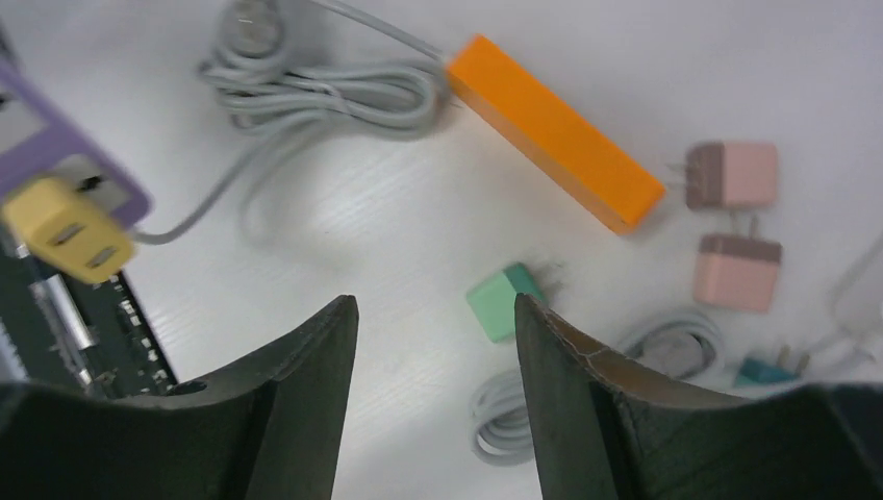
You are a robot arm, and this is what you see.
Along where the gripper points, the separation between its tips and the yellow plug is 1.9 inches.
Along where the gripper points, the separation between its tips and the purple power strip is 3.6 inches.
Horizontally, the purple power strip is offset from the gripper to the left.
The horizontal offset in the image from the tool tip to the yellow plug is 6.3 inches to the left.
